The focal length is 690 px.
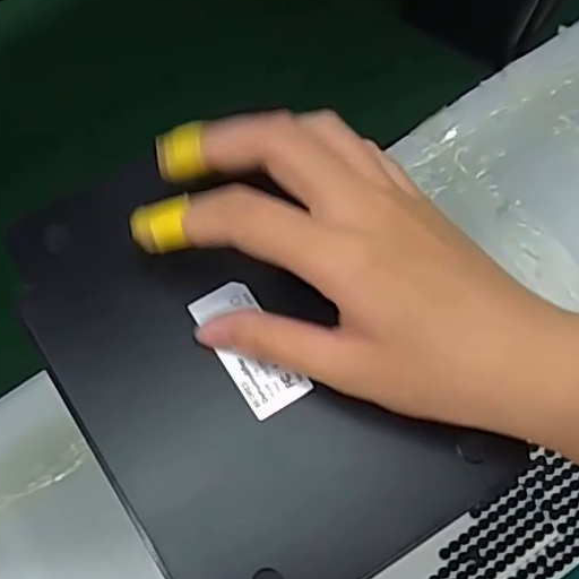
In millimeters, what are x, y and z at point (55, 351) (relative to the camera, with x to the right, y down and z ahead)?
(-89, 23, 256)

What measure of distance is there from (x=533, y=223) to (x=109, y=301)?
54.7 centimetres

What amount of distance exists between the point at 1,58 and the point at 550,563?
824 mm

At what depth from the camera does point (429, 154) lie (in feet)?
2.38

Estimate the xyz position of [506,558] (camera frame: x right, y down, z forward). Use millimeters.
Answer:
(184, 229, 581)

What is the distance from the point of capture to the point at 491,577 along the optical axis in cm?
57.3

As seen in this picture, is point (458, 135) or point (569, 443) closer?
point (569, 443)

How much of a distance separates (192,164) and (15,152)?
0.73 m

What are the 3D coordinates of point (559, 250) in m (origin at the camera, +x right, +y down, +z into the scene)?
(0.260, -0.036, 0.697)

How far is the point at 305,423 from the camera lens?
0.26m

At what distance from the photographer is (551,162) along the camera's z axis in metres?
0.74

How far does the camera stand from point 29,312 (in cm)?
26.4

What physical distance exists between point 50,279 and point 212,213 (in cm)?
7.5

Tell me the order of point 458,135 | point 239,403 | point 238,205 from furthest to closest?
1. point 458,135
2. point 239,403
3. point 238,205

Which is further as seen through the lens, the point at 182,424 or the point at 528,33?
the point at 528,33

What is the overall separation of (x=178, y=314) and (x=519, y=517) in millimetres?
444

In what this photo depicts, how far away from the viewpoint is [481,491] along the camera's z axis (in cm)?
26.1

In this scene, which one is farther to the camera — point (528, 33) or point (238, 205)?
point (528, 33)

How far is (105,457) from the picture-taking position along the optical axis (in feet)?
0.81

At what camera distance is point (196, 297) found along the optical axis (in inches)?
10.76

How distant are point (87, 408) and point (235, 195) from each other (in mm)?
97

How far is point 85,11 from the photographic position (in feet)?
2.92

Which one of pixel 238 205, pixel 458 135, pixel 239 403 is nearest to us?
pixel 238 205
